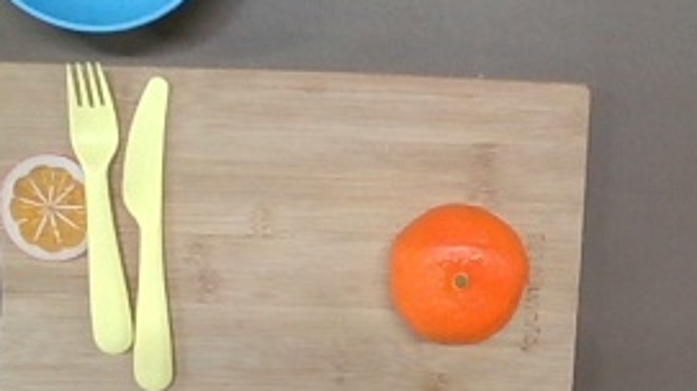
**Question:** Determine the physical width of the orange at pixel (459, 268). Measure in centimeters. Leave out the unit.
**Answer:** 7.1

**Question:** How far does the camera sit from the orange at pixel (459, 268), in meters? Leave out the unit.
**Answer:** 0.501

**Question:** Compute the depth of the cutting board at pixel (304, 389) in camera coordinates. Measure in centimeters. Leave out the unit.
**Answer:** 56.8

